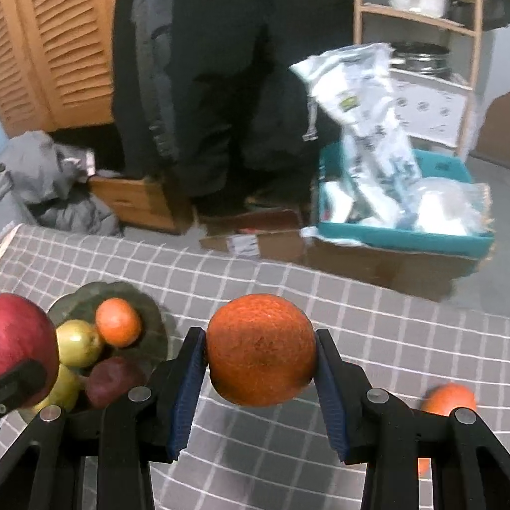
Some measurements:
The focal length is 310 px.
To fit around the brownish-orange fruit at (x=260, y=340), the fingers should spread 1.5 inches.
In this photo, of the orange at (x=117, y=320) and the teal box, the one closer to the camera is the orange.
Of the brownish-orange fruit at (x=260, y=340) and the red apple at (x=114, y=375), the more remote from the camera is the red apple.
